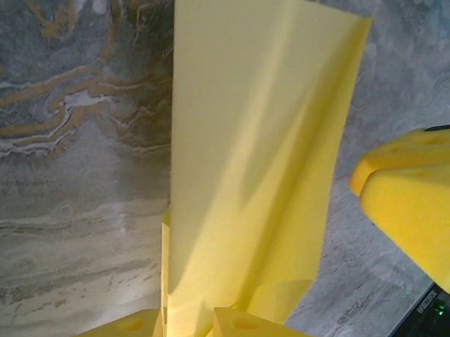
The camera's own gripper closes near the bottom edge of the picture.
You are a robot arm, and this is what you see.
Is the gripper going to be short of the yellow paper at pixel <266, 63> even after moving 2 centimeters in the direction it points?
Yes.

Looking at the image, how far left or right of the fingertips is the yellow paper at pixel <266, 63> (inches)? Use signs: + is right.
1

